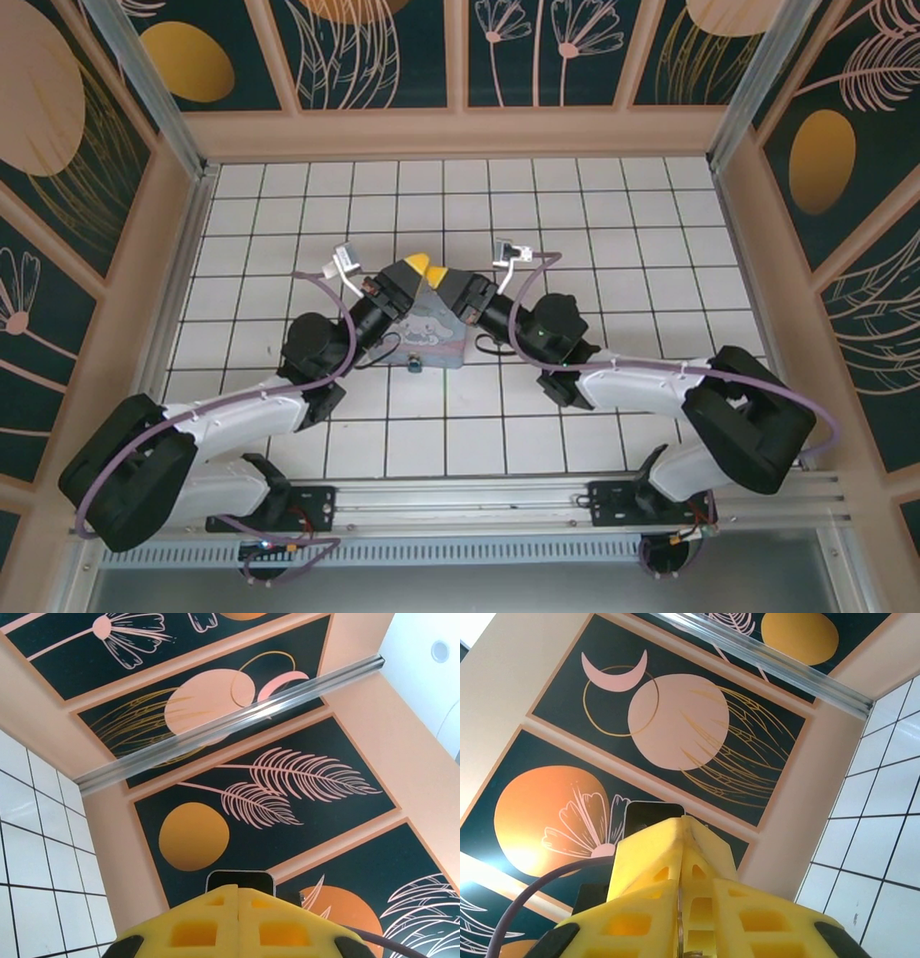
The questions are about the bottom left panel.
How far away does the point at (295, 933) sit from the point where this was shot, in centimeters? Roughly is fine.
About 7 centimetres.
How far away does the silvery rail at (243, 718) sit from the point where this was shot, in centimeters? Roughly is fine.
About 89 centimetres.
How far away does the point at (330, 660) sit from the point where this was shot, in centimeters? Roughly is fine.
About 86 centimetres.
How far away does the point at (437, 803) sit from the point where this was shot, in centimeters? Roughly is fine.
About 75 centimetres.
How far away does the point at (68, 617) sit from the point where this was shot, in centimeters? Roughly is fine.
About 49 centimetres.
How far away does the point at (50, 832) sit from the point where this was shot, in centimeters? Roughly is fine.
About 58 centimetres.
Is it the case that the point at (31, 759) lies farther from the camera than the point at (152, 834)? (Y/N)
N.
